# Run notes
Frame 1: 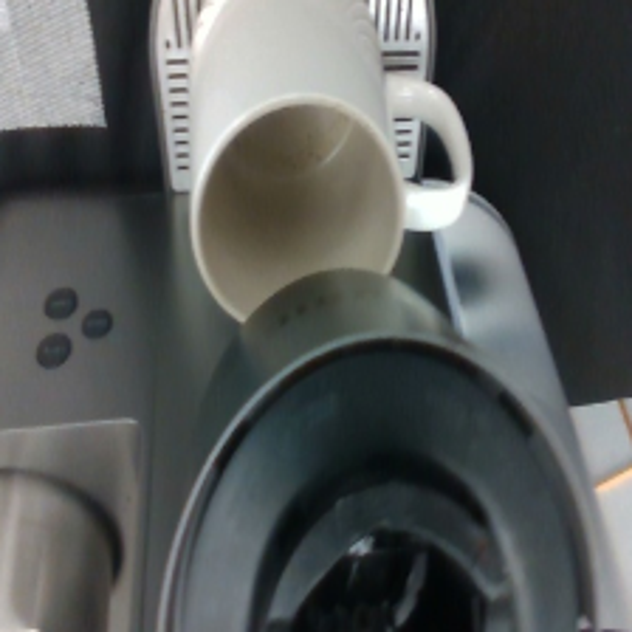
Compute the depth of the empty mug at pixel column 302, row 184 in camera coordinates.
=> about 38.6 cm
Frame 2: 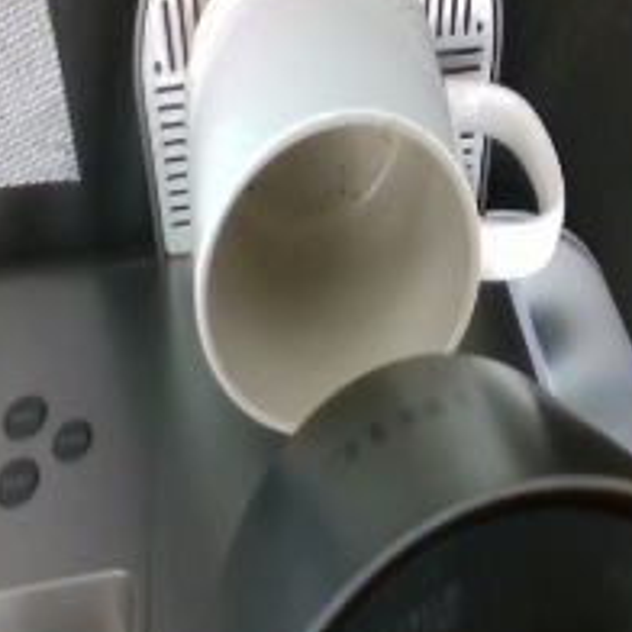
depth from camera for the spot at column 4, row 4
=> about 32.2 cm
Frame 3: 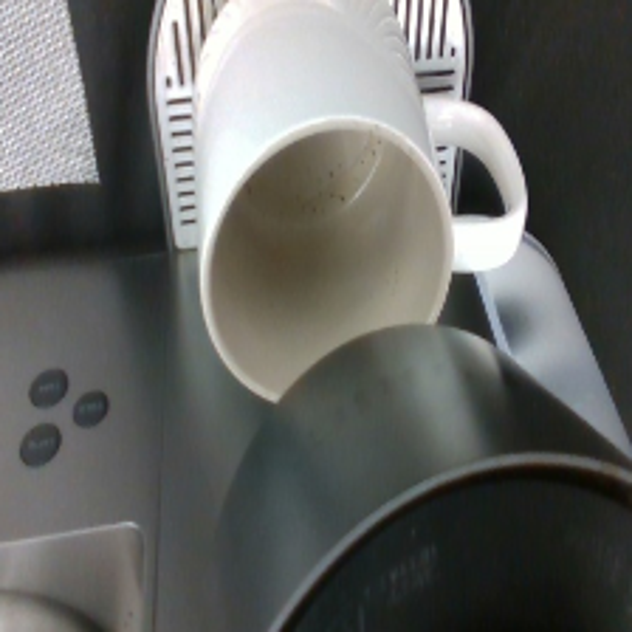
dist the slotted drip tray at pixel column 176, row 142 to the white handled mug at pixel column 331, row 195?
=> about 7.5 cm
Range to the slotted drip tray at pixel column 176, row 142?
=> about 32.4 cm
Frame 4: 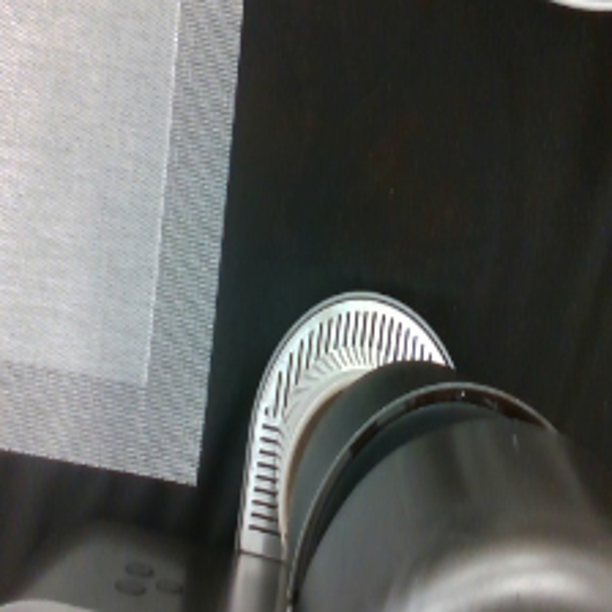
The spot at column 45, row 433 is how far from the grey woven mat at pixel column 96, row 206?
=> about 10.9 cm
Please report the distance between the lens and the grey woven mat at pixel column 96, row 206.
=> about 46.0 cm
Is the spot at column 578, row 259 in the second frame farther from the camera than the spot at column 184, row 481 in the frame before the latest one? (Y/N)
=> Y
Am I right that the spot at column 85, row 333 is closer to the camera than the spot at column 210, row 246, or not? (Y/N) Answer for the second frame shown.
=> N
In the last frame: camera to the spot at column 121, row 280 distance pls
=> about 46.1 cm
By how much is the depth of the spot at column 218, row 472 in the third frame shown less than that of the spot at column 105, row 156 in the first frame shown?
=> 12.8 cm
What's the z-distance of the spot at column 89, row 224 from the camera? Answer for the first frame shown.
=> about 38.8 cm
